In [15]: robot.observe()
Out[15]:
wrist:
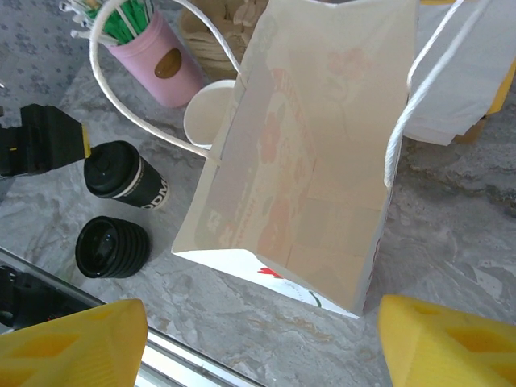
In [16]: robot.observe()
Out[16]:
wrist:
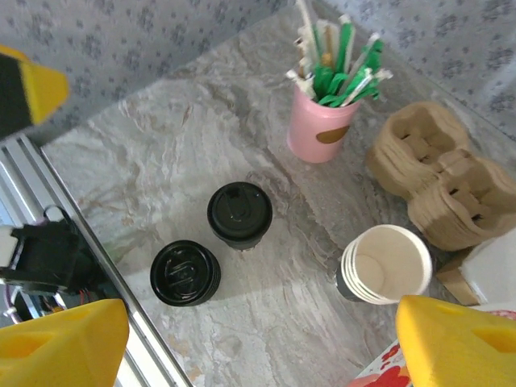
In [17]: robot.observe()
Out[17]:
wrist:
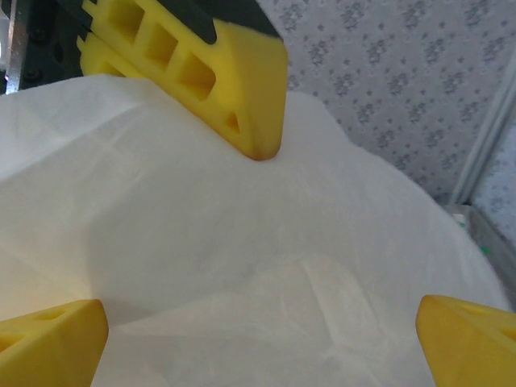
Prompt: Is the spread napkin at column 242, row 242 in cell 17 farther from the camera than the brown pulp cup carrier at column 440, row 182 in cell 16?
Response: No.

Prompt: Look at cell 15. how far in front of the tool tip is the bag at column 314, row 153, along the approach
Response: 363 mm.

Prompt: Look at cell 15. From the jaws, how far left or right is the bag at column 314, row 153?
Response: 80 mm right.

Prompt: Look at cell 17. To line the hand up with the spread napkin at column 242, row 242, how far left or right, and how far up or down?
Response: 6 mm left / 21 mm up.

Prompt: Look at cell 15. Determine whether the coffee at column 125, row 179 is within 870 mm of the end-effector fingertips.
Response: Yes.

